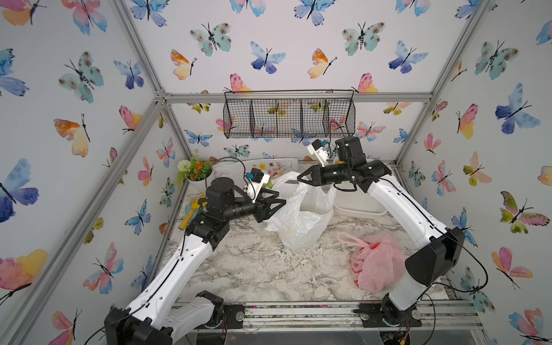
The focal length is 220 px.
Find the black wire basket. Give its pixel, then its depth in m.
(253, 113), 0.998 m
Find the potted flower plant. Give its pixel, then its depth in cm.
(197, 172), 99.1 cm
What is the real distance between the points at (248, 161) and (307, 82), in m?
0.50
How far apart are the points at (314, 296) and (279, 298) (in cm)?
12.8
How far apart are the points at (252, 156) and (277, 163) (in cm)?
17.9
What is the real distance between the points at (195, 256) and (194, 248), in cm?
1.8
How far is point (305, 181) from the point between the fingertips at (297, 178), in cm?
3.8
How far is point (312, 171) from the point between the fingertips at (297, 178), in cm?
6.8
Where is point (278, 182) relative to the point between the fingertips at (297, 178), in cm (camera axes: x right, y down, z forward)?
-6.5, 1.4, 2.7
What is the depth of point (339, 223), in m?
0.99
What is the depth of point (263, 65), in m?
0.88
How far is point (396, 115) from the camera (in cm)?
104.6
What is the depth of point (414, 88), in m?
0.94
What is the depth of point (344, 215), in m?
1.01
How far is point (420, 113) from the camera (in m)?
1.03
